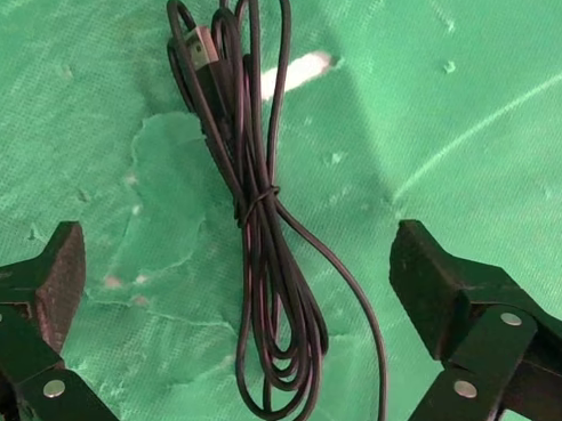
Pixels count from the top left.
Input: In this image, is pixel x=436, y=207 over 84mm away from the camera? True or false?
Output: True.
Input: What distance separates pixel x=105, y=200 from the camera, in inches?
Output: Pixel x=105, y=200 sits about 6.4in away.
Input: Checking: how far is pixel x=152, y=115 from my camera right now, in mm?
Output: Depth: 165mm.
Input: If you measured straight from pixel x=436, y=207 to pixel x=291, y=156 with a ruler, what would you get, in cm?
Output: It comes to 5.6cm.
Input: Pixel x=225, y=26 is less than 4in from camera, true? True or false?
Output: False.
